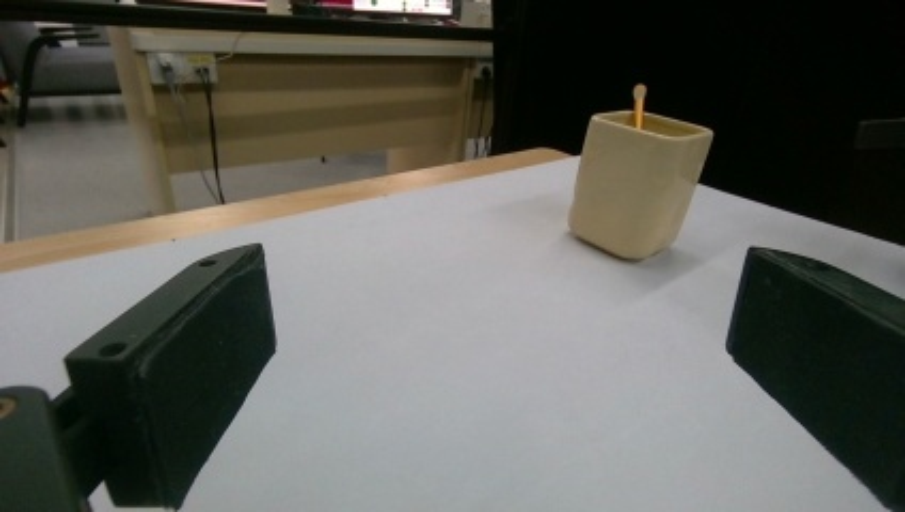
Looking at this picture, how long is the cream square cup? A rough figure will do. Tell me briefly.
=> 138 mm.
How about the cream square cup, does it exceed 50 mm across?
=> yes
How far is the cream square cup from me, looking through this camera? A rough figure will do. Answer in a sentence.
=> It's about 363 mm away.
